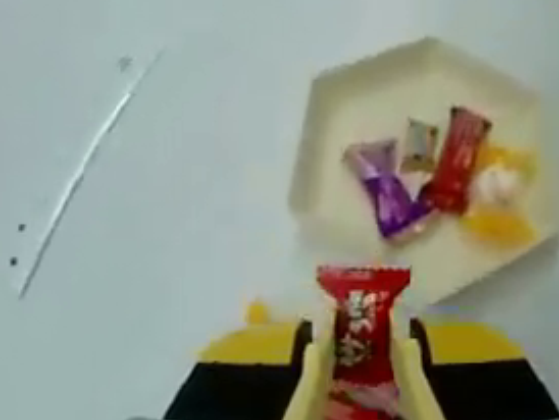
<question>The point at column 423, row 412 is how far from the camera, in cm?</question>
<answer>It's roughly 6.7 centimetres from the lens.</answer>
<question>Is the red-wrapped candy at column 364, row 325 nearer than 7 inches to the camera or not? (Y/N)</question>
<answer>Y</answer>
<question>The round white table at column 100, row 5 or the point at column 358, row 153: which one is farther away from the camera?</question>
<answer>The round white table at column 100, row 5 is further away.</answer>
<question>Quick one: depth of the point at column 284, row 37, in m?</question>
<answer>The camera is 0.398 metres from the point at column 284, row 37.</answer>
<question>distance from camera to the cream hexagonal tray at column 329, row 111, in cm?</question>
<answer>The depth is 34.5 centimetres.</answer>
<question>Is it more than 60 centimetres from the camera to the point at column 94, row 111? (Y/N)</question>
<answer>N</answer>
